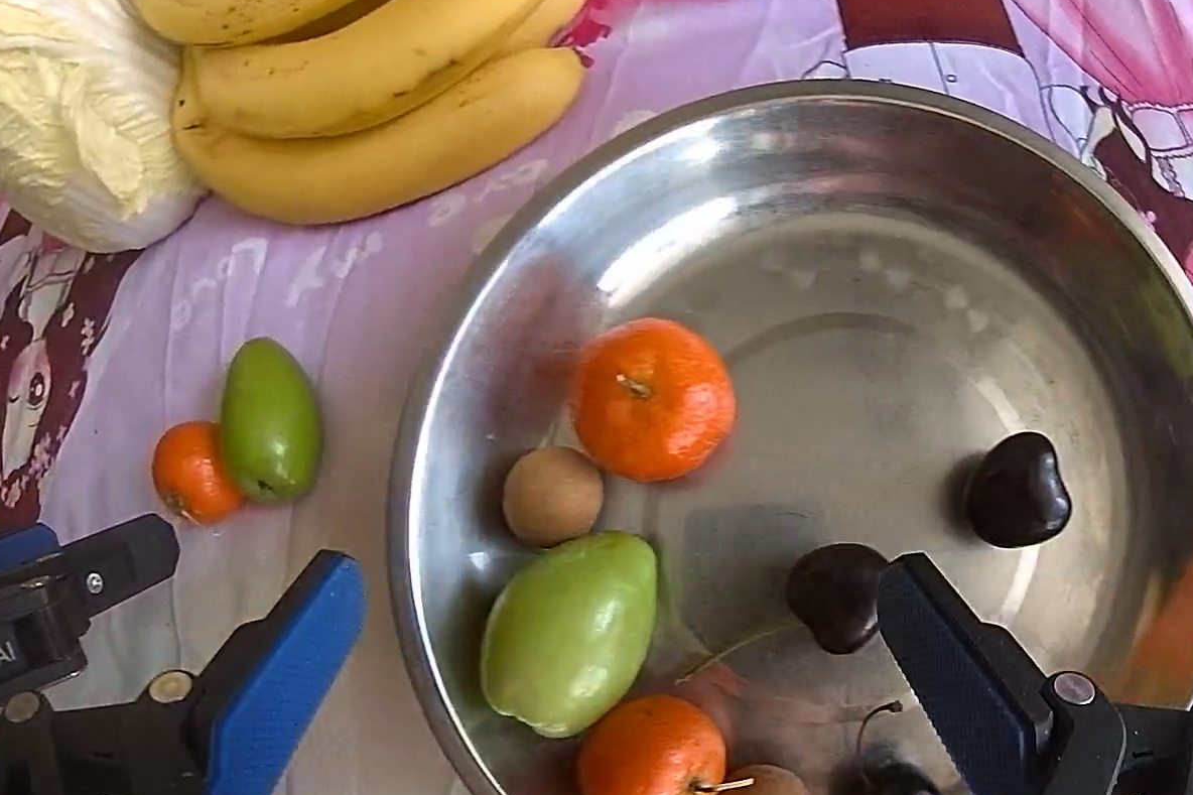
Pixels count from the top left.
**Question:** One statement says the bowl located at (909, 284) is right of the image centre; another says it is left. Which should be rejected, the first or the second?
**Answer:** the second

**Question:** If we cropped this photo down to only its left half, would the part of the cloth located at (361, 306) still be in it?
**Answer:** yes

